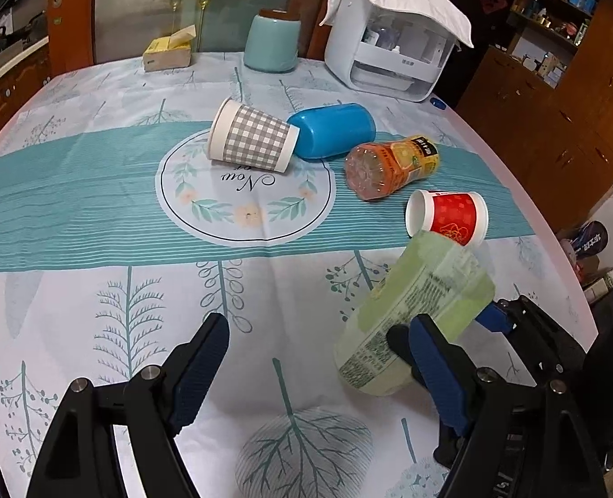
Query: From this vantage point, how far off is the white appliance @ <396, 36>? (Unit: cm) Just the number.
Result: 43.0
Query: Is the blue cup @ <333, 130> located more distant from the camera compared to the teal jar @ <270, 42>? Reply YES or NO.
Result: NO
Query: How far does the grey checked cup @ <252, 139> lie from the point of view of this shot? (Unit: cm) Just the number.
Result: 25.1
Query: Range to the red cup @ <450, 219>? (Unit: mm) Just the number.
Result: 253
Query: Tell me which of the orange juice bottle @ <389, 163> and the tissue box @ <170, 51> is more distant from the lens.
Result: tissue box
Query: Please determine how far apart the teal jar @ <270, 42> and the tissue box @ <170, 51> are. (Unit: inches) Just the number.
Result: 8.2
